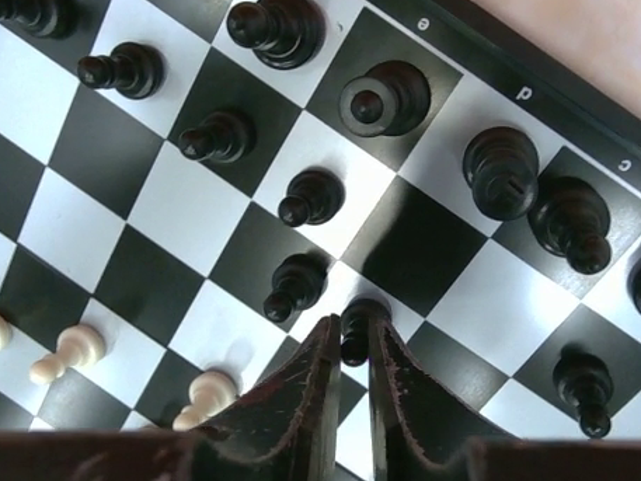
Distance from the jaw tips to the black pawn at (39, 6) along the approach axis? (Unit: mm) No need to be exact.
70mm
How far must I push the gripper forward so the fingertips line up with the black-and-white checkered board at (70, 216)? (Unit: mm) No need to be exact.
44mm
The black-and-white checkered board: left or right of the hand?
left
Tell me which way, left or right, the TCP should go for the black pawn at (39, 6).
left
